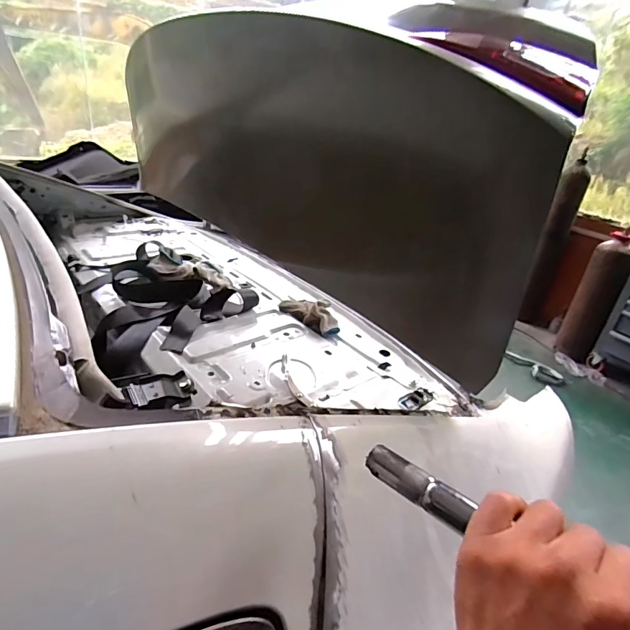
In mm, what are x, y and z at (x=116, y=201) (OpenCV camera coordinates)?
(-636, -362, 1311)

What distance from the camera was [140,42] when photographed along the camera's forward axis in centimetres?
124.8

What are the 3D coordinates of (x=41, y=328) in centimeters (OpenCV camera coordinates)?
(-22.1, 1.1, 33.1)

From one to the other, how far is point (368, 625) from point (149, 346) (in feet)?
1.862

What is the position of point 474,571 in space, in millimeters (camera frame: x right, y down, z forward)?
(88, 141, 224)

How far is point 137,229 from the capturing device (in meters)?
1.267

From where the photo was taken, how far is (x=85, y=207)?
1.260 m

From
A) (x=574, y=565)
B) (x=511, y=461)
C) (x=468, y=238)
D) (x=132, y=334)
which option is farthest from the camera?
(x=132, y=334)

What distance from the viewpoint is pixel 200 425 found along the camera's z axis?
0.301m

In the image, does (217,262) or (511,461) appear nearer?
(511,461)

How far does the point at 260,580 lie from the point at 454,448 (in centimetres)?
31.6

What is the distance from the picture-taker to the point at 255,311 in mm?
887

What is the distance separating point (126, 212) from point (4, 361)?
1.181 metres

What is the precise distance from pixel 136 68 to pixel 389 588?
58.06 inches

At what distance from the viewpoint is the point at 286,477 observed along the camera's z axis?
330 millimetres

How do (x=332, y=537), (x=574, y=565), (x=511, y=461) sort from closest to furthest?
(x=574, y=565)
(x=332, y=537)
(x=511, y=461)

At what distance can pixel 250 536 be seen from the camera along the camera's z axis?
0.304 m

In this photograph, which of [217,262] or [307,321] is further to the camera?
[217,262]

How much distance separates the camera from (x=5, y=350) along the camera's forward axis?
28.4 centimetres

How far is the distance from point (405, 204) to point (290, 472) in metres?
0.411

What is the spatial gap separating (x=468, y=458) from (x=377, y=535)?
0.217 meters

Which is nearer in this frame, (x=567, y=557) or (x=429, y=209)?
(x=567, y=557)

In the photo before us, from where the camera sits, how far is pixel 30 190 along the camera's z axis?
1139mm
